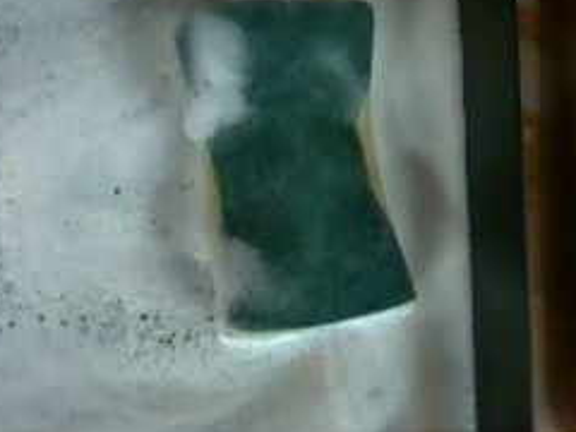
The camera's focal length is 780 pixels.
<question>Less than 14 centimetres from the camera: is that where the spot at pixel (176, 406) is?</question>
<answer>no</answer>
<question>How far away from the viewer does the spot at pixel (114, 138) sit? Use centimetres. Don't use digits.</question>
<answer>twenty-four centimetres</answer>
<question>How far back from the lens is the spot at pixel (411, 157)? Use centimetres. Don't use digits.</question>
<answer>twenty-five centimetres</answer>
